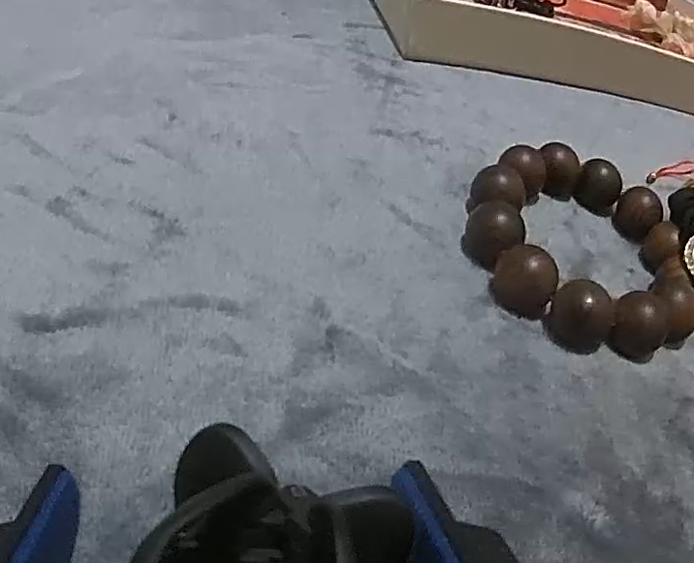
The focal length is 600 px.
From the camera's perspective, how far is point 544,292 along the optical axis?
165 millimetres

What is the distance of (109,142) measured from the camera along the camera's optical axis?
0.199m

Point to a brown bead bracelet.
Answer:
[559, 245]

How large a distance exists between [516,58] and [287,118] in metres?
0.140

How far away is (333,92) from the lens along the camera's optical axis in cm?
24.7

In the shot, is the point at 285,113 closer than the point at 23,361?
No

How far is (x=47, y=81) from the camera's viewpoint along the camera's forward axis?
228 mm

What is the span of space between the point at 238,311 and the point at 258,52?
16.5 cm

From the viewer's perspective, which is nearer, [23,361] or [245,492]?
[245,492]

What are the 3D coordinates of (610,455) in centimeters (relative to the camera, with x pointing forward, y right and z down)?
(14.0, 7.0, 4.3)

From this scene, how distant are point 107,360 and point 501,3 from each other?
1.158 feet

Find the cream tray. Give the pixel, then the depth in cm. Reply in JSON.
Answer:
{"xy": [569, 51], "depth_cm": 28.8}

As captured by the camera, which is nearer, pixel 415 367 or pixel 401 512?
pixel 401 512

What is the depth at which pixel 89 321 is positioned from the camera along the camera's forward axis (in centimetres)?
14.1

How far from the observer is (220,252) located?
167 millimetres

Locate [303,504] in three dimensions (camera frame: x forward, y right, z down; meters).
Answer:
(0.094, -0.006, 0.037)

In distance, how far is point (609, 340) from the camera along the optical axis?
0.167m

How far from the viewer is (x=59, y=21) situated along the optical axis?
27.8 cm

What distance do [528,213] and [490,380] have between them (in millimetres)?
80
